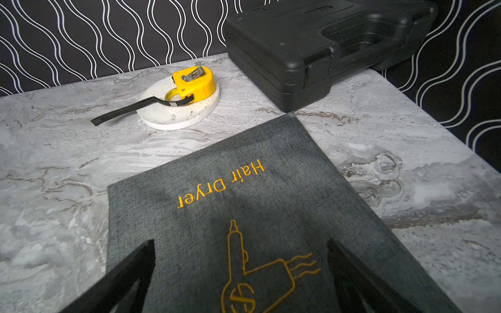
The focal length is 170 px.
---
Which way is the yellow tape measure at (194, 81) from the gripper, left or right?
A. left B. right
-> A. left
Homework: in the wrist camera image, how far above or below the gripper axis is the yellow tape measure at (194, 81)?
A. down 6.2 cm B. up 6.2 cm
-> B. up 6.2 cm
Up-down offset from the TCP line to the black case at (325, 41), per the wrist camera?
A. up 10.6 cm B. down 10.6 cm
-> A. up 10.6 cm
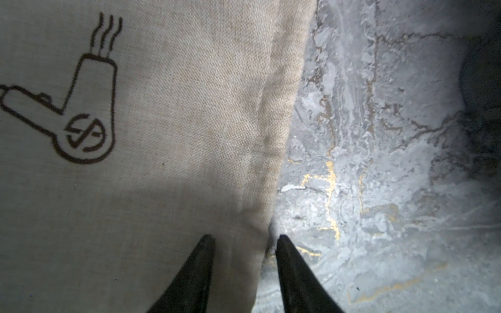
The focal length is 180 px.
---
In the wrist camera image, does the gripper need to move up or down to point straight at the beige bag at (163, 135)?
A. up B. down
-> A. up
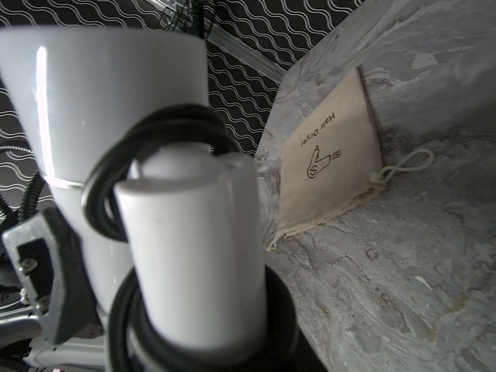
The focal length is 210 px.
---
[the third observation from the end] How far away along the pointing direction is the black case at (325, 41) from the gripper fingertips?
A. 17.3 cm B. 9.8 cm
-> A. 17.3 cm
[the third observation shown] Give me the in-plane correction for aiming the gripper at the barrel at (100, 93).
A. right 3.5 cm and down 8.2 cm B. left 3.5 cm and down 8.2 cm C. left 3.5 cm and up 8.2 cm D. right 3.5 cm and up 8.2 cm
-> C. left 3.5 cm and up 8.2 cm
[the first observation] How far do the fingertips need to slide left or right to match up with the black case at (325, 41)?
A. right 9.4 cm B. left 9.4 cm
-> A. right 9.4 cm
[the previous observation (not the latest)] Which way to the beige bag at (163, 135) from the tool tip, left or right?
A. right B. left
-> B. left
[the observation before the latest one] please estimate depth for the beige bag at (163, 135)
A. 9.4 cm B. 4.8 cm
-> A. 9.4 cm
